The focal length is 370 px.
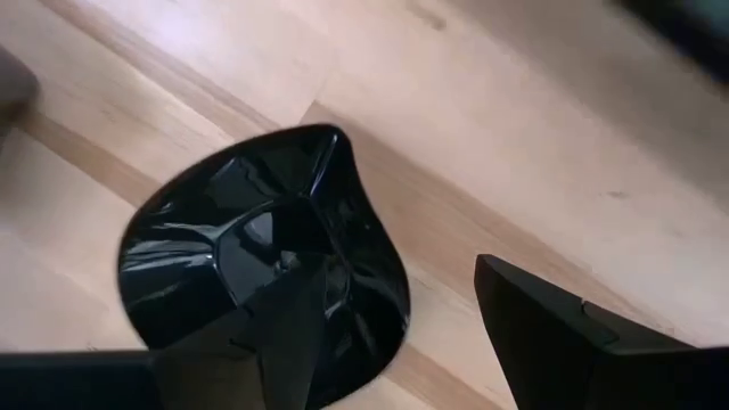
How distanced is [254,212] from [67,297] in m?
0.097

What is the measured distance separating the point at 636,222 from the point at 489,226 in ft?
0.144

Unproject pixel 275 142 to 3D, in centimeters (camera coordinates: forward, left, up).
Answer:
(11.0, 2.9, 1.9)

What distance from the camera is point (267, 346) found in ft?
0.198

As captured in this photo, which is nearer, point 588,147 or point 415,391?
point 588,147

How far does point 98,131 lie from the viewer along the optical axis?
0.410 feet

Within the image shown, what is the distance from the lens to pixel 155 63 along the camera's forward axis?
11.7 centimetres

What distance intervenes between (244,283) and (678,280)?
13.5cm

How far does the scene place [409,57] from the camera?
0.108 metres

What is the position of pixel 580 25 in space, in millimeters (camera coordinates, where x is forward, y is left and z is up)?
(101, -57, 50)

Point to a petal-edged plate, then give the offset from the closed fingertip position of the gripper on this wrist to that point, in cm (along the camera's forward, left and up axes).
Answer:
(262,262), offset (0.1, 4.3, 0.1)

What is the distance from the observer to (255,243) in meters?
0.110

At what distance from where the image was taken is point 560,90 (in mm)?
105

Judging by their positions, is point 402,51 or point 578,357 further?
point 402,51

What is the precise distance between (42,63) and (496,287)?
0.519ft

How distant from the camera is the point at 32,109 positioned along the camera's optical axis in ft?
0.413

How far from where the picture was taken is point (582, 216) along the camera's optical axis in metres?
0.114

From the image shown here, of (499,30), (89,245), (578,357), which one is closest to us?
(578,357)
